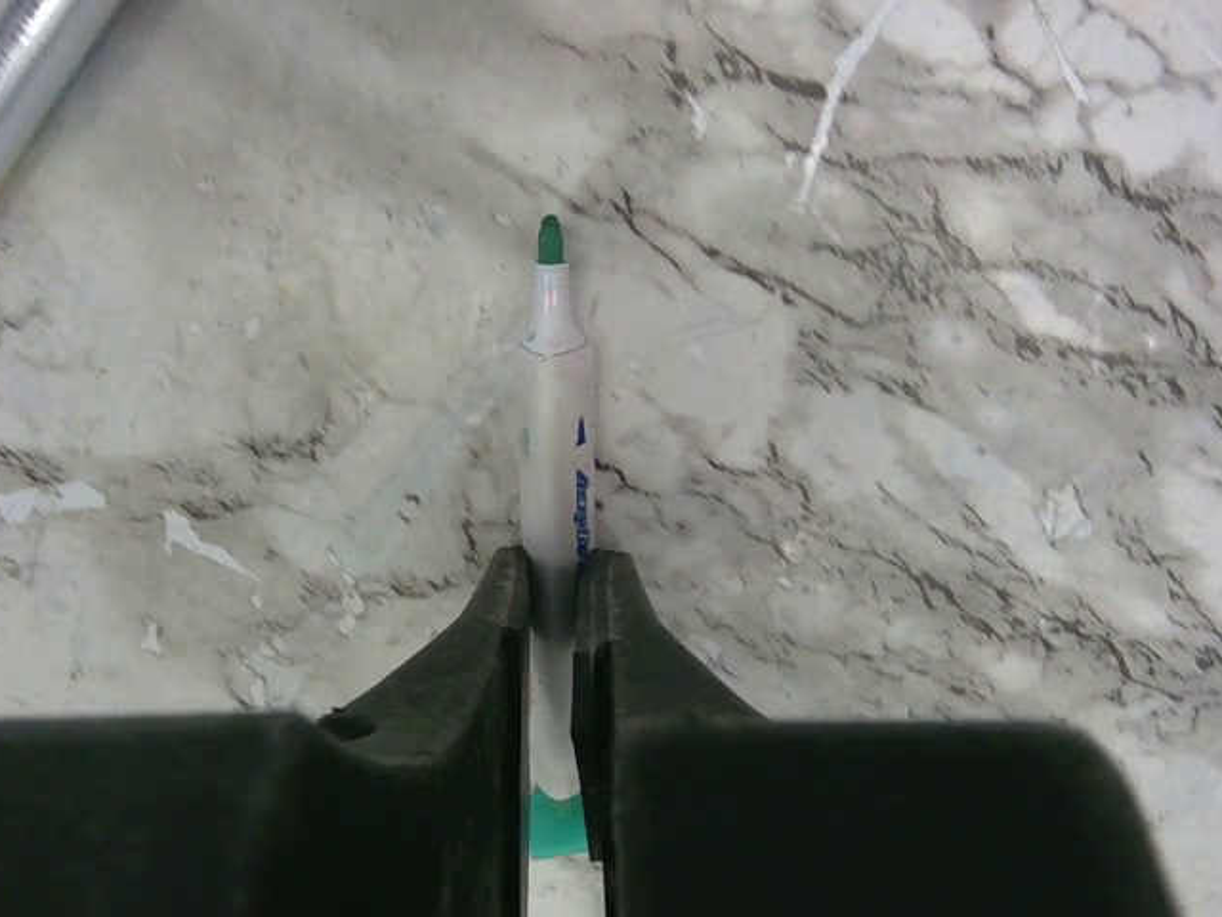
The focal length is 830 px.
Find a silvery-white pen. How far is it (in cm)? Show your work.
Position in the image: (556, 354)
Edges: (521, 507), (592, 508)
Size in pixels = sqrt((592 - 521)^2 + (508 - 507)^2) = 71 px
Real size ≈ 1.2 cm
Distance = focal length * real size / size in pixels = 830 * 1.2 / 71 = 14.0 cm
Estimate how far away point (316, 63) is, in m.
0.123
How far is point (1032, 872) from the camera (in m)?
0.030
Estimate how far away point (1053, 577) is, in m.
0.147
